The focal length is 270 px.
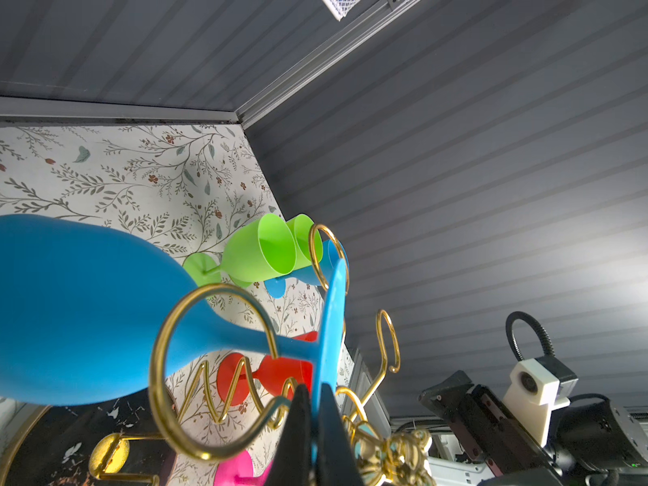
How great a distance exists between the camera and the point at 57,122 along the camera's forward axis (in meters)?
0.329

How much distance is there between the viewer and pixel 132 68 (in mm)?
370

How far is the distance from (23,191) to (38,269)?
28.6 centimetres

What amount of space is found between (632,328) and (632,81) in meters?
0.476

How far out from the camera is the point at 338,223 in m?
0.758

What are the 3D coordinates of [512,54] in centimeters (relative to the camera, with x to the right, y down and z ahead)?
(35.8, -33.7, 53.7)

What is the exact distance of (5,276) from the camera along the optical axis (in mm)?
94

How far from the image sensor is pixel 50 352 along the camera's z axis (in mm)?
93

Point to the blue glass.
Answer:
(48,303)

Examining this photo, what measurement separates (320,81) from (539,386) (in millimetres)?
664

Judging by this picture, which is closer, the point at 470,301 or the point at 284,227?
the point at 284,227

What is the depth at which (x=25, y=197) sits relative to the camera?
0.906ft

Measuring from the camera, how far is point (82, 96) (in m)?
0.370

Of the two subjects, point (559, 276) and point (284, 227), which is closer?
point (284, 227)

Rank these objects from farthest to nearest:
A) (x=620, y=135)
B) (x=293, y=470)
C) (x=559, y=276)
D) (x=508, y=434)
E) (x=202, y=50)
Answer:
(x=559, y=276)
(x=620, y=135)
(x=202, y=50)
(x=508, y=434)
(x=293, y=470)

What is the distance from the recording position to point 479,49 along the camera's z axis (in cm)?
54.9

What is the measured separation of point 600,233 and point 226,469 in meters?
0.802

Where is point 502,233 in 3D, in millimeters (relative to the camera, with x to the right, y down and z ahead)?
(405, -21, 642)
